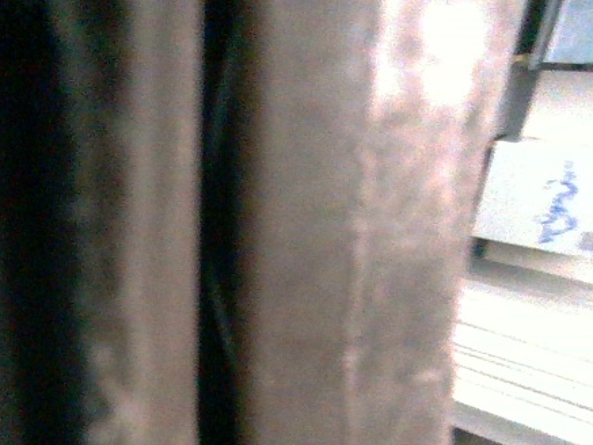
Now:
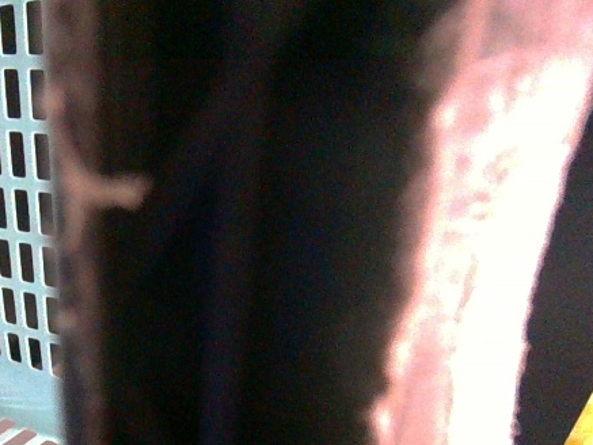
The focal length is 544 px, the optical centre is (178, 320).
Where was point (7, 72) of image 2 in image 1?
out of view
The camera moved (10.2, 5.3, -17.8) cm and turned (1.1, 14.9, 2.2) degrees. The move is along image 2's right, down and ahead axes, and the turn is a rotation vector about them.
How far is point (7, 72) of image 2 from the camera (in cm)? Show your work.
Match in image 1: out of view, so can't triangulate
Depth ≈ 25.0 cm
